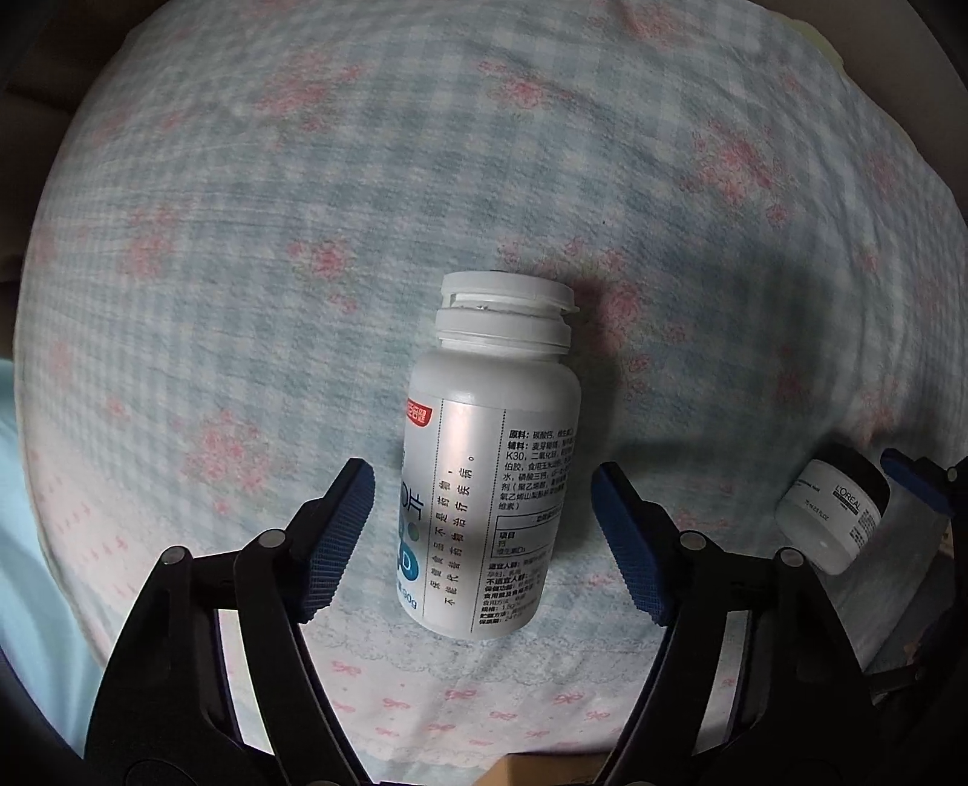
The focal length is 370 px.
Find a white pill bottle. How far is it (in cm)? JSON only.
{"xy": [493, 459], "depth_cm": 8.5}
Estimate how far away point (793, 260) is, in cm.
11.7
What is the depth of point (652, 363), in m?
0.125
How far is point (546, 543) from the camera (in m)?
0.097
